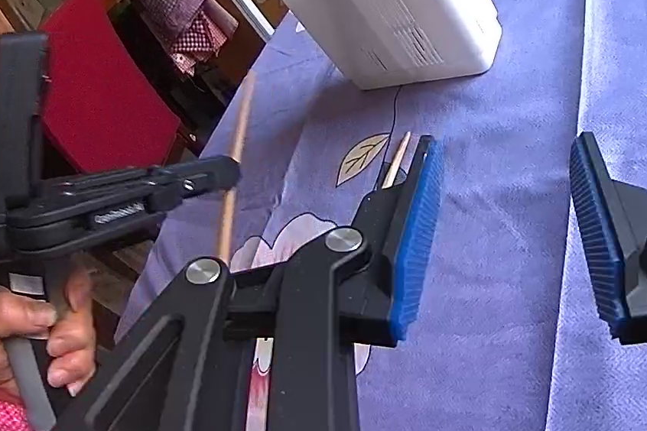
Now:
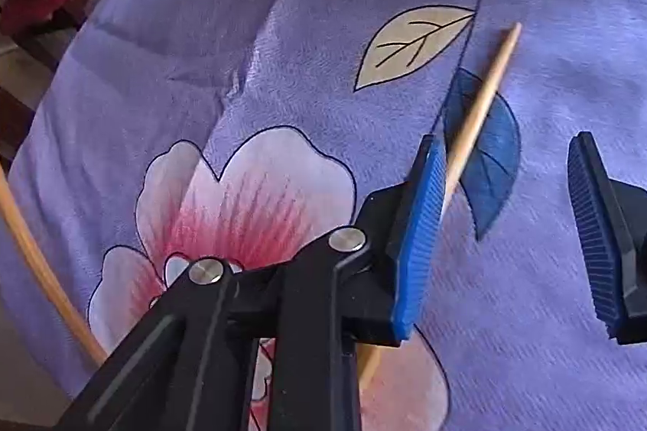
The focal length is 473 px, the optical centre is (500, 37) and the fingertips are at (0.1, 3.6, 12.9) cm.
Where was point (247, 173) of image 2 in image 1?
[286, 241]
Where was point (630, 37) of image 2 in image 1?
[463, 121]
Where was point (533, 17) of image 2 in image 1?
[418, 126]
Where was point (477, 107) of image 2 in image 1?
[388, 178]
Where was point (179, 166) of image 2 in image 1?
[250, 249]
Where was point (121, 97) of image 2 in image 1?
[209, 229]
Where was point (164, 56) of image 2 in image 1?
[235, 200]
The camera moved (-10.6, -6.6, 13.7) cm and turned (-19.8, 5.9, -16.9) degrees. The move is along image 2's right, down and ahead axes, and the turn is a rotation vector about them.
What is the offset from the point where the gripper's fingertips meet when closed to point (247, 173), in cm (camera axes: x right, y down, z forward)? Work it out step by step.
Match in image 1: (286, 241)
Lens distortion: too large to triangulate
Depth by eye: about 16.2 cm
Right of the camera: about -10.0 cm
Down from the camera: about 5.4 cm
From the fingertips = (right, down, depth) - fingertips = (-10.0, 5.4, 16.2) - (0.1, 3.6, 12.9) = (-10.1, 1.8, 3.3) cm
Is that point where the fingertips would close? no
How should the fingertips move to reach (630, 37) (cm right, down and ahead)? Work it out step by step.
Match in image 1: (463, 121)
Lens distortion: small
Without the rotation = (463, 121) rotated by (19.8, -5.9, 16.9) degrees = (415, -64)
Disparity in x = 415 - 630 = -215 px
Pixels from centre = 415 - 500 = -85 px
Depth = (focal length * move right - pixels from centre * move ahead) / disparity = (473 * (-10.6) - (-85) * 13.7) / (-215) = (-5013.8 - (-1164.5)) / (-215) = -3849.3 / (-215) = 17.9 cm
Right of the camera: about 5.1 cm
Down from the camera: about 0.0 cm
From the fingertips = (right, down, depth) - fingertips = (5.1, 0.0, 17.9) - (0.1, 3.6, 12.9) = (5.0, -3.6, 5.0) cm
Is that point where the fingertips would close? no
